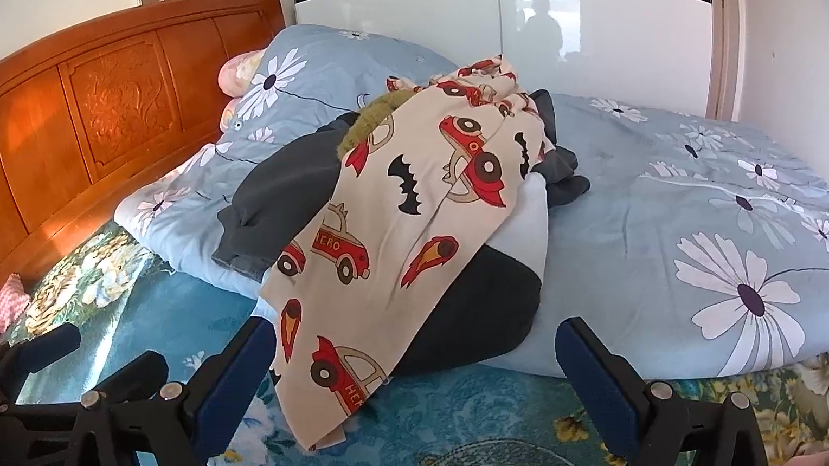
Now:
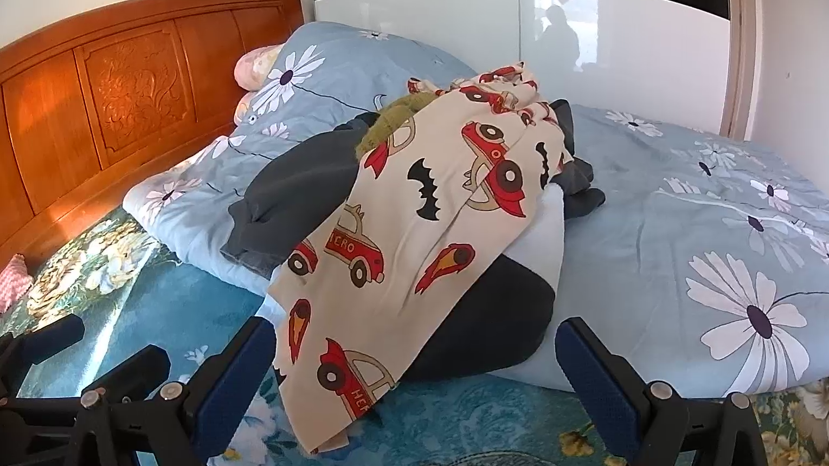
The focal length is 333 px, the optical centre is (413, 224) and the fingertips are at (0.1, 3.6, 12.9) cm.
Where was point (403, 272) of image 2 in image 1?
[388, 267]
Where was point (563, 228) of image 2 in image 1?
[546, 217]
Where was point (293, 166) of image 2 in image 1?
[278, 169]
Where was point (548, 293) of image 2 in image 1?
[534, 281]
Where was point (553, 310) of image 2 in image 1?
[541, 297]
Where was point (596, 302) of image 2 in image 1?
[585, 288]
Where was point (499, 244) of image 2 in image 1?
[481, 234]
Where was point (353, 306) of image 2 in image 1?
[341, 303]
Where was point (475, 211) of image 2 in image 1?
[456, 204]
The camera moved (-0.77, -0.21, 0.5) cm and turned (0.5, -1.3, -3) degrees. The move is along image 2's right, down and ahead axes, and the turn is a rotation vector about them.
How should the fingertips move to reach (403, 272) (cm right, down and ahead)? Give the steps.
In image 1: (388, 267)
Lens distortion: small
With the camera's turn undone = (388, 267) rotated by (-0.5, 1.3, 3) degrees = (393, 269)
Parallax in x = 393 − 403 = -10 px
Pixels from centre = 393 − 413 = -20 px
Depth = (focal length × move right − pixels from centre × move ahead) ÷ parallax = (333 × (-0.77) − (-20) × 0.5) ÷ (-10) = (-256.41 − (-10)) ÷ (-10) = -246.41 ÷ (-10) = 24.6 cm
Right of the camera = (x − centre x) × depth ÷ focal length = (403 − 413) × 24.6 ÷ 333 = -0.7 cm
Down from the camera = (y − centre y) × depth ÷ focal length = (272 − 224) × 24.6 ÷ 333 = 3.5 cm
From the fingertips = (right, down, depth) − fingertips = (-0.7, 3.5, 24.6) − (0.1, 3.6, 12.9) = (-0.8, -0.1, 11.7) cm
Would closing now pinch that exact spot? no
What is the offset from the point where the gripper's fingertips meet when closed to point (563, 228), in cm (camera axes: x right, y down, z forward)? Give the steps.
In image 1: (546, 217)
Lens distortion: small
With the camera's turn undone = (546, 217) rotated by (-0.5, 1.3, 3) degrees = (555, 227)
Parallax in x = 555 − 563 = -8 px, too small to triangulate
Depth by eye ≈ 30.8 cm
Right of the camera ≈ 14.9 cm
Down from the camera ≈ 0.5 cm
From the fingertips = (right, down, depth) − fingertips = (14.9, 0.5, 30.8) − (0.1, 3.6, 12.9) = (14.8, -3.1, 17.9) cm
Would closing now pinch that exact spot? no
